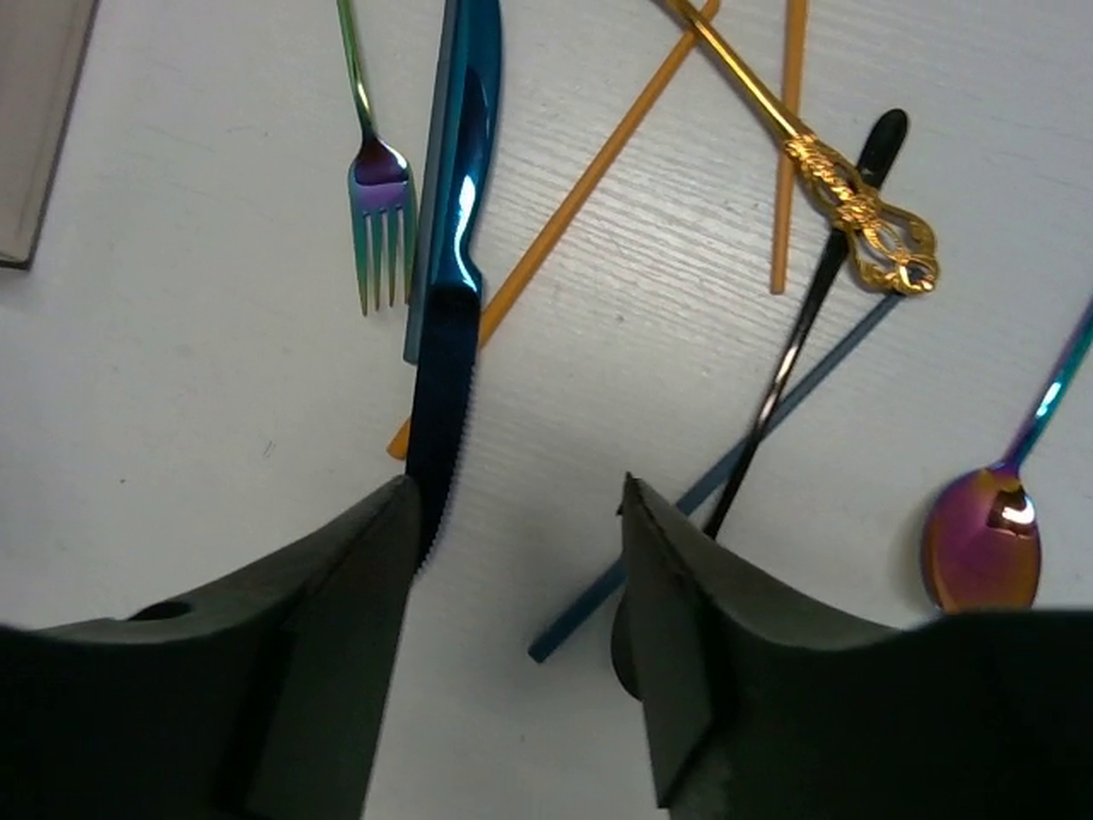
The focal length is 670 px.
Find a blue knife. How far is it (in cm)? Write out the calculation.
Position in the image: (446, 354)
Opposite edges: (430, 280), (482, 284)
Apparent size = √((482 − 430)² + (284 − 280)²) = 52 px
Real size ≈ 1.8 cm
Distance from the camera = focal length × real size / apparent size = 670 × 1.8 / 52 = 23.2 cm
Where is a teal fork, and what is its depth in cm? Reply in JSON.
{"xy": [381, 178], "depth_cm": 23.3}
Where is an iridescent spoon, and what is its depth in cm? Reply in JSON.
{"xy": [981, 537], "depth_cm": 20.7}
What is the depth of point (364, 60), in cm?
23.3
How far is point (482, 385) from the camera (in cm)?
24.0
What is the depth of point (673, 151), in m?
0.22
